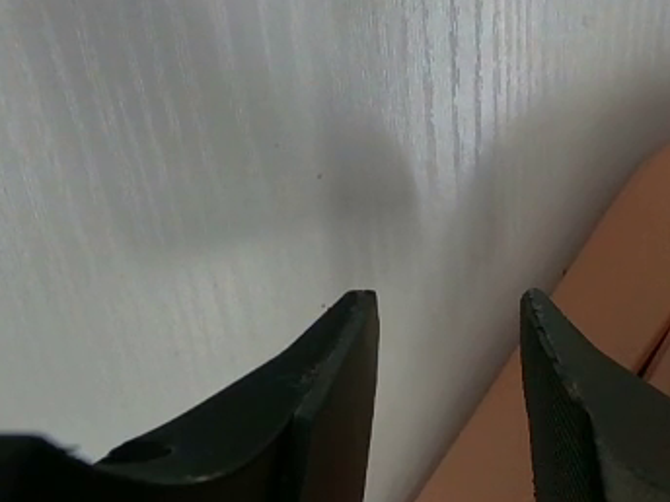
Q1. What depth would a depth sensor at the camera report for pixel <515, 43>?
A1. Approx. 159 millimeters.

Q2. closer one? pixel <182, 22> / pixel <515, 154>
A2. Pixel <182, 22>.

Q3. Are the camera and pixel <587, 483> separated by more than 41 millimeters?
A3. Yes.

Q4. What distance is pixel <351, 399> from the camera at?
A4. Approx. 110 millimeters.

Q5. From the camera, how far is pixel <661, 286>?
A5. Approx. 153 millimeters.

